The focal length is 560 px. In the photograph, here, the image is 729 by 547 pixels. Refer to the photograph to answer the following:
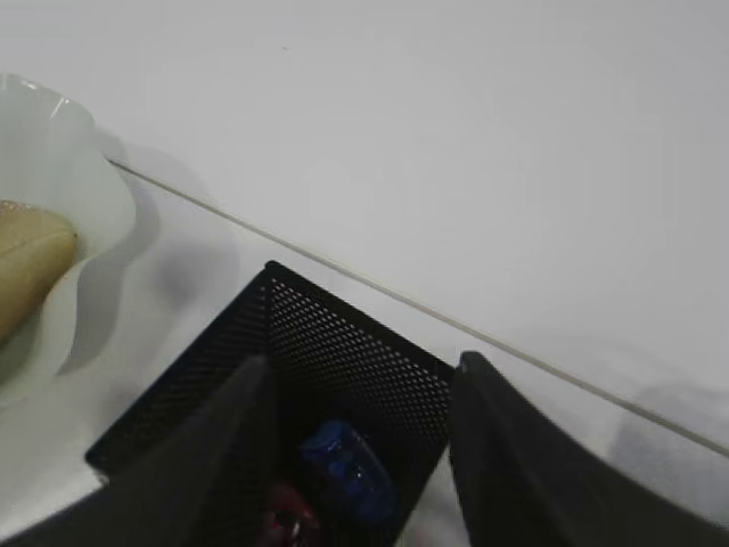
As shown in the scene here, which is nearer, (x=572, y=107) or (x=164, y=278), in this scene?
(x=164, y=278)

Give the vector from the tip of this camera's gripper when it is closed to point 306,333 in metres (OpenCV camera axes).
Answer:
(-0.018, 0.001, 0.058)

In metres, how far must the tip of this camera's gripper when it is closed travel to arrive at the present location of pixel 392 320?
0.172

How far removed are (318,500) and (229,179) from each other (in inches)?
7.63

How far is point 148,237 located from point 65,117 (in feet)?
0.229

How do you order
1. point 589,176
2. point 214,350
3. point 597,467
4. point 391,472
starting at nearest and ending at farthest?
point 597,467, point 214,350, point 391,472, point 589,176

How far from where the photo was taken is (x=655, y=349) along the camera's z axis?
303 millimetres

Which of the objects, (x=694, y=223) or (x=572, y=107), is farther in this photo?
(x=572, y=107)

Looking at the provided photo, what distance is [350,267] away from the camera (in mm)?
308

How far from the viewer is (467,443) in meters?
0.106

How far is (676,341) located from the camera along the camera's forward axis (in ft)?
1.008

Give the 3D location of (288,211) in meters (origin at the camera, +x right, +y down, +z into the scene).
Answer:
(-0.045, -0.023, 0.326)

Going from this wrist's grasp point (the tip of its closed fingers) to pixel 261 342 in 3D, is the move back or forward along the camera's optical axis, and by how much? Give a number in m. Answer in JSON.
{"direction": "forward", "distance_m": 0.061}

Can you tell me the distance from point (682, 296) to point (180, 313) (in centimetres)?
28.0

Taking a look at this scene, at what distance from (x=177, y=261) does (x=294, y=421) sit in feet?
0.395

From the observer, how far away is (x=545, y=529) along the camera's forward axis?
6.7 cm

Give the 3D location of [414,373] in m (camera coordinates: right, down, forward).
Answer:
(0.014, 0.036, 0.165)

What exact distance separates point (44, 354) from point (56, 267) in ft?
0.137

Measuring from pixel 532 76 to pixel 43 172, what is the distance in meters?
0.349

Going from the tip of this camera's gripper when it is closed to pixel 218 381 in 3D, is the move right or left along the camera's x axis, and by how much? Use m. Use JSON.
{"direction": "left", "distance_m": 0.043}

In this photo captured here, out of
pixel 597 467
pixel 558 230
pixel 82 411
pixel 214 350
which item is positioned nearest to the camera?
pixel 597 467

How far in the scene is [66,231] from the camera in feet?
0.827

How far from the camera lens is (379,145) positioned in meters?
0.371

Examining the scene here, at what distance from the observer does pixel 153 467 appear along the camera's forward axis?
0.077 m

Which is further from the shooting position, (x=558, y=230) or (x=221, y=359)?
(x=558, y=230)

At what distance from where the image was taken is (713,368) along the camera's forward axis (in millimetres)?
300

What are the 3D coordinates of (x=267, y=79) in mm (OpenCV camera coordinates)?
(-70, -122, 397)
